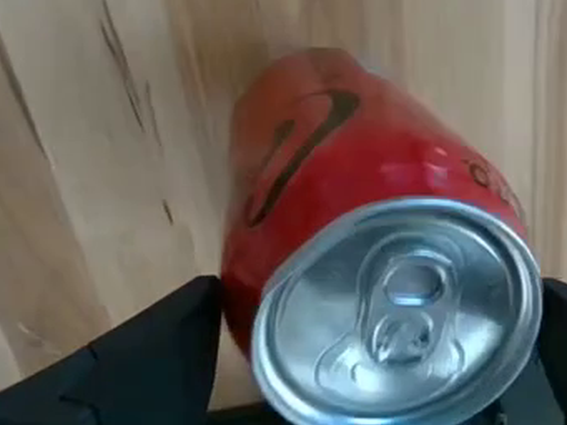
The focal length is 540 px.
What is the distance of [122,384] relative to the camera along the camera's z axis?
66mm

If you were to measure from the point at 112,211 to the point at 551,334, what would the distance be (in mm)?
171

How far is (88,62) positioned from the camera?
19.3cm

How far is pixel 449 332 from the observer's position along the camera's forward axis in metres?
0.095

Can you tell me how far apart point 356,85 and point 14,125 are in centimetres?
13.5

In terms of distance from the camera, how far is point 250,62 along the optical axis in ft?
0.637

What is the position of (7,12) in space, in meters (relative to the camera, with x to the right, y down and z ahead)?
(-0.090, -0.066, 0.186)

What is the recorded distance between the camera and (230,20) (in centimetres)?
18.8

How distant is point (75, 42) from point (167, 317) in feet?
0.459

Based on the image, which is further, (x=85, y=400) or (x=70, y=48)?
(x=70, y=48)

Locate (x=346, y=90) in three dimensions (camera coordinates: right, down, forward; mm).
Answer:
(15, -28, 122)

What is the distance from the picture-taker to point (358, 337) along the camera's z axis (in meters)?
0.094

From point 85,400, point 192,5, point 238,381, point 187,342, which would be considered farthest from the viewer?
point 238,381

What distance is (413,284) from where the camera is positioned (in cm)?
9.1

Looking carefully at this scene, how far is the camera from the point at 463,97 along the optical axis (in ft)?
0.658

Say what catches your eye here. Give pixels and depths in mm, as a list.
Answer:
- upright red aluminium cola can (369, 283): 89 mm

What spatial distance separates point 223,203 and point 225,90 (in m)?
0.045

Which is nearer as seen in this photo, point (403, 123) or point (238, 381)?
point (403, 123)
